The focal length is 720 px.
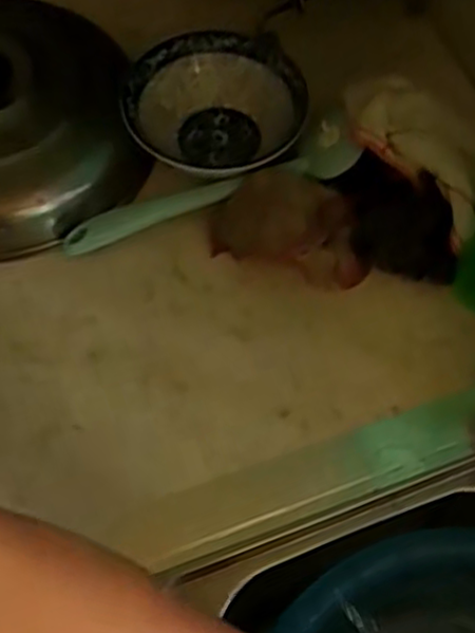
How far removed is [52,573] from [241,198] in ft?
1.193

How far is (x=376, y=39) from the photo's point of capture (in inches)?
28.90

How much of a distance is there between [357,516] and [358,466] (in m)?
0.036

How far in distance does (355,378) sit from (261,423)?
0.080 metres

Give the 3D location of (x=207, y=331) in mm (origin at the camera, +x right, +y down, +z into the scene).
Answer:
(-23, 13, 559)

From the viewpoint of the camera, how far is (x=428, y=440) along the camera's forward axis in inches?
20.23

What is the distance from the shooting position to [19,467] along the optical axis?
0.514 meters

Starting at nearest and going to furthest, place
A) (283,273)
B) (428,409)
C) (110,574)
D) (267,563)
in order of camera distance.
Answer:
(110,574), (267,563), (428,409), (283,273)

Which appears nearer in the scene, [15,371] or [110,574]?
[110,574]

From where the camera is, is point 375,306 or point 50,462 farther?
point 375,306

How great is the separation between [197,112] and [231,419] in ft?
0.941

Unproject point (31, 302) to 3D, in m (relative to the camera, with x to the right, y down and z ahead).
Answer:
(-0.160, -0.008, 0.582)

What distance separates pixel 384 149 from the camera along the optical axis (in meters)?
0.556

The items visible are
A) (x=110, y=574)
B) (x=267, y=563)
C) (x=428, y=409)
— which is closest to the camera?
(x=110, y=574)

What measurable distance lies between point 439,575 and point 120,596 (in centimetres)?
26.3

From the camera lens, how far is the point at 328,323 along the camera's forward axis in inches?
22.07

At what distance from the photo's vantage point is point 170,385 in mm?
538

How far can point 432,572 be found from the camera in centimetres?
47.4

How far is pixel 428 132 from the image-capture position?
56.1 centimetres

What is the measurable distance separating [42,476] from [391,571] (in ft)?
0.835

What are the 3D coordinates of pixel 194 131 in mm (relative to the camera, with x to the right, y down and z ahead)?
(-35, -156, 654)

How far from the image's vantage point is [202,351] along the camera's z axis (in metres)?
0.550
